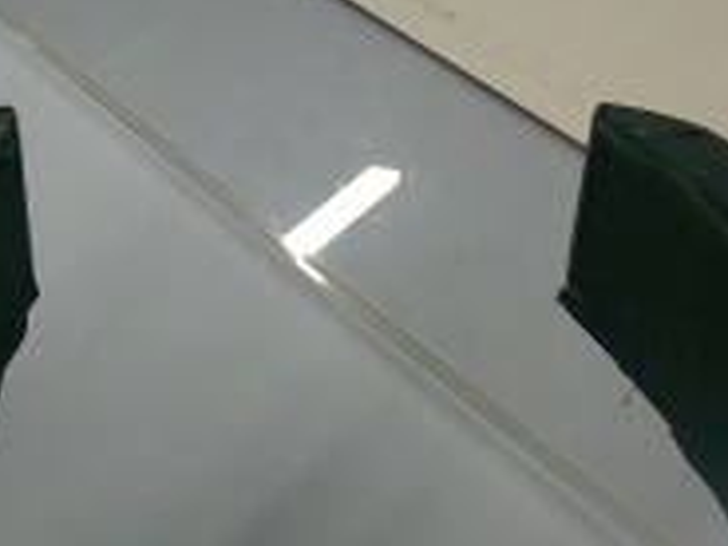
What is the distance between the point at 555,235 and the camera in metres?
0.185

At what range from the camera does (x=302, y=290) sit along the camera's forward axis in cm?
16.8

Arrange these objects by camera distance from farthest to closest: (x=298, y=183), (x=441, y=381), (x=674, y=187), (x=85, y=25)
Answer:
(x=85, y=25)
(x=298, y=183)
(x=441, y=381)
(x=674, y=187)

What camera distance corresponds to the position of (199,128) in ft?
0.629

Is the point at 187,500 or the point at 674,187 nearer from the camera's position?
the point at 674,187

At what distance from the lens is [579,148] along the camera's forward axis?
0.664 feet

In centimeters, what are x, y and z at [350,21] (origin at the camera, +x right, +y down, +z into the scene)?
(-0.4, -6.6, 22.1)

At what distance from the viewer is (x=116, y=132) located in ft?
0.617

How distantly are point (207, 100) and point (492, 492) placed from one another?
4.21 inches

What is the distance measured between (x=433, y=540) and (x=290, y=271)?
0.057 meters

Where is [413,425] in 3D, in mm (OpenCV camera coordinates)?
(8, 26, 154)

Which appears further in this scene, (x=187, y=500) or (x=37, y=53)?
(x=37, y=53)

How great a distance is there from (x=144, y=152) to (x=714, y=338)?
0.131 meters

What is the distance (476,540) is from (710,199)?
7.6 cm

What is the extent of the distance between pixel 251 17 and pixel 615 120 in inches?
5.44

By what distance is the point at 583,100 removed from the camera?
21.1cm

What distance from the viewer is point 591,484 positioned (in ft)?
0.497

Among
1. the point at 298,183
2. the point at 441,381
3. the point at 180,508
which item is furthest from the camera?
the point at 298,183

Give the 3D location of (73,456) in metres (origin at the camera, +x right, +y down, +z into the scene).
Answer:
(-0.049, 0.031, 0.142)

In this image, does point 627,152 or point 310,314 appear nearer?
point 627,152

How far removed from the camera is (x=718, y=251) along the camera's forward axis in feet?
0.284

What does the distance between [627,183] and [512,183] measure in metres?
0.094

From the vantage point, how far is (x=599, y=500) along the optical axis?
0.150 metres
